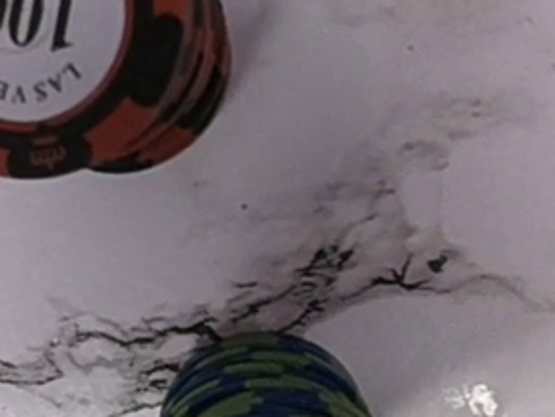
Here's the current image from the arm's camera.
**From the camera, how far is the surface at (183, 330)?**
0.134m.

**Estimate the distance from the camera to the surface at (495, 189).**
0.129m.

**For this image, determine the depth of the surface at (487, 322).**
0.133m.

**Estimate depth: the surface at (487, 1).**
0.123m.

